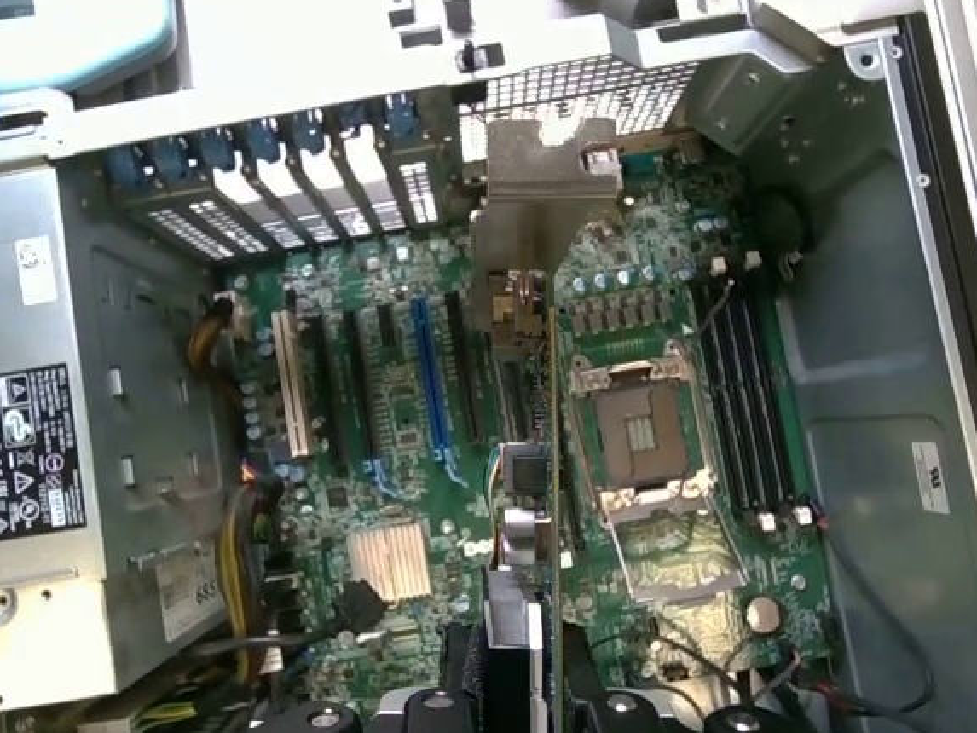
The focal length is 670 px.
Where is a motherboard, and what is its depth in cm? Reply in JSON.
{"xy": [411, 490], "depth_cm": 39.8}
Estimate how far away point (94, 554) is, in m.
0.25
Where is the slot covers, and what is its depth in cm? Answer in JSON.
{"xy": [309, 174], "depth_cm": 31.3}
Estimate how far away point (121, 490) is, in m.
0.28
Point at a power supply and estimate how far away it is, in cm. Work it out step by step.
Pixel: (19, 473)
Opposite edges: (35, 169), (108, 693)
Size in pixels = √((108 - 35)² + (693 - 169)²) = 529 px
True size ≈ 20.6 cm
Distance from the camera = focal length · true size / size in pixels = 670 · 20.6 / 529 = 26.1 cm
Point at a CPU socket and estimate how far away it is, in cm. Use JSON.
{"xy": [641, 430], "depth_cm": 39.3}
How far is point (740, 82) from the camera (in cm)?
29.6
